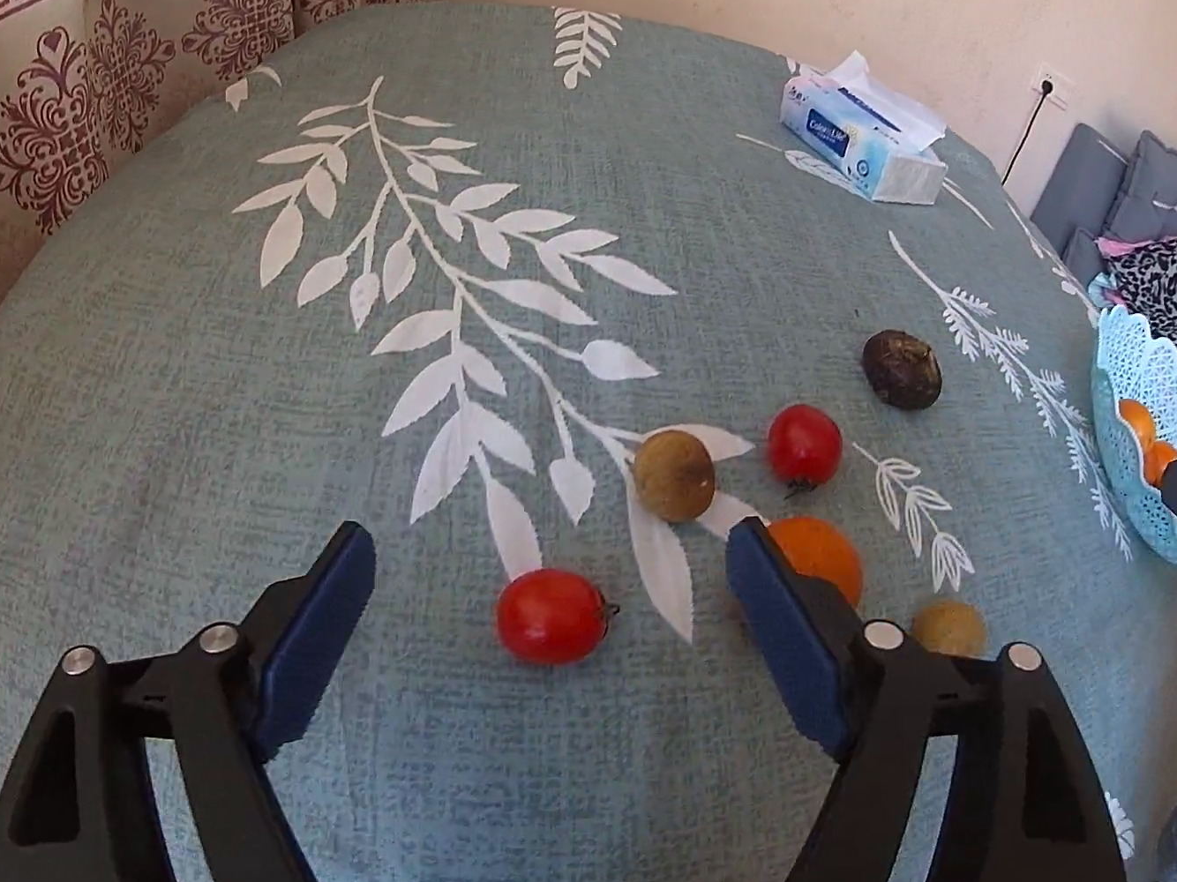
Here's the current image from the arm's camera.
With two side-by-side cameras at this spot, which would have the bigger pixel offset between views: the dark round fruit at pixel (903, 369) or the red tomato at pixel (552, 616)?

the red tomato

Suppose the brown fruit at pixel (673, 474) and the tissue pack at pixel (865, 139) swapped spots. In the image, which side of the brown fruit at pixel (673, 474) would the tissue pack at pixel (865, 139) then be on: right or left?

left

Looking at a see-through print of this image from behind, is the orange at pixel (821, 554) to the right or left of the red tomato at pixel (552, 616)?

left

To switch this shot from landscape to portrait, suppose you rotate it a quarter turn to the right, clockwise. Would the brown fruit at pixel (673, 474) then sit above or below the dark round fruit at pixel (903, 369)?

above

If you listed the objects in the order a Hebrew reader scans a line, which comes last, the red tomato at pixel (552, 616) or the dark round fruit at pixel (903, 369)?

the red tomato

